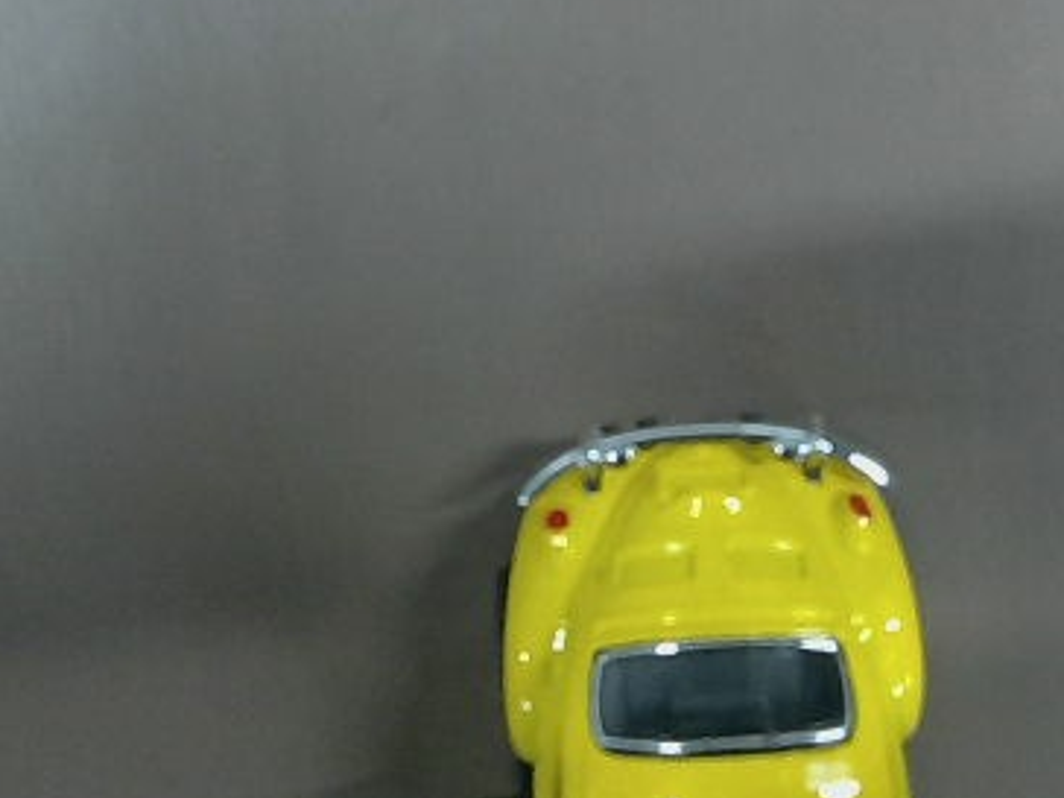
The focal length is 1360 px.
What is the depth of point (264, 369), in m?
0.161
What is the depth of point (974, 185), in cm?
15.8
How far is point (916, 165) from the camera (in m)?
0.157
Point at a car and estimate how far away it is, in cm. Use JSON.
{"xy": [711, 632], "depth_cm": 14.1}
